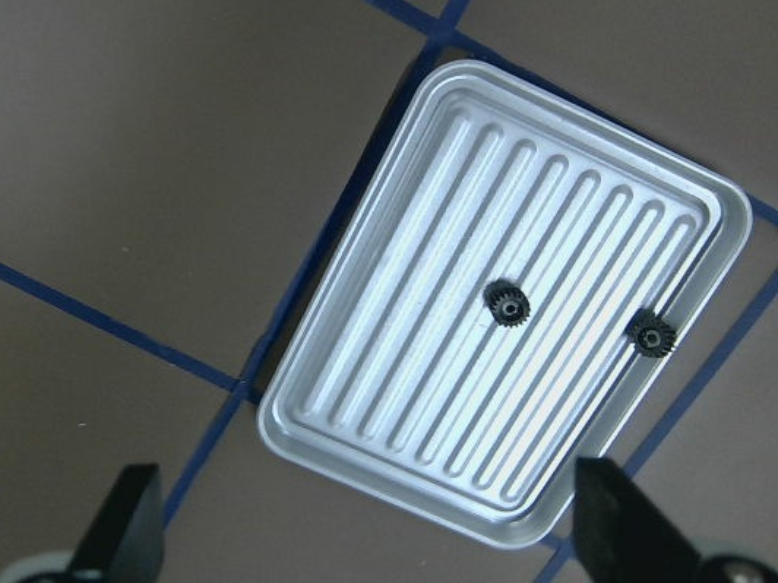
Input: Cropping steadily from the left border, which object starts losing pixels first: the small dark toothed gear located at (x=652, y=335) or the small black bearing gear located at (x=509, y=306)?
Output: the small black bearing gear
Input: From the camera's view, which side of the small black bearing gear located at (x=509, y=306) should I push, right or left, to slide it toward the small dark toothed gear located at (x=652, y=335)?
Output: left
